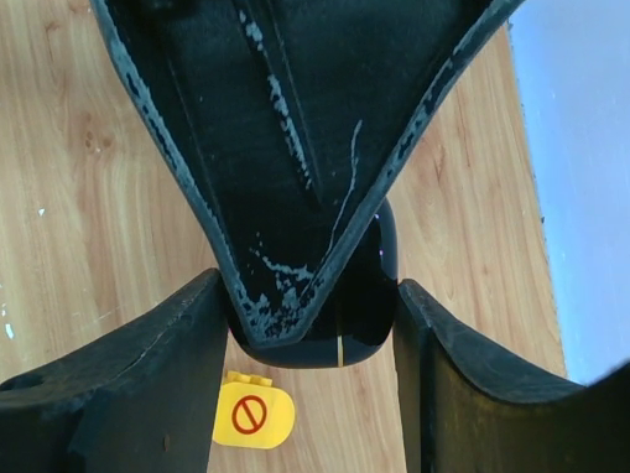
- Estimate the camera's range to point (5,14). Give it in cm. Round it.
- 32 centimeters from the camera.
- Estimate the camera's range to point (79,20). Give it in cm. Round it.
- 34 centimeters from the camera.
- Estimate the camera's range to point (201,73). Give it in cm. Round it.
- 10 centimeters from the camera.
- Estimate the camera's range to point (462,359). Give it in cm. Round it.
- 8 centimeters from the camera.
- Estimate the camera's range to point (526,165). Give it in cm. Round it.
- 56 centimeters from the camera.
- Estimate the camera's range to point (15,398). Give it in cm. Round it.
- 7 centimeters from the camera.
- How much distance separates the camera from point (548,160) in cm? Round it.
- 57 centimeters, roughly.
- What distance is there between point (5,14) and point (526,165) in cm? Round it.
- Approximately 48 centimeters.
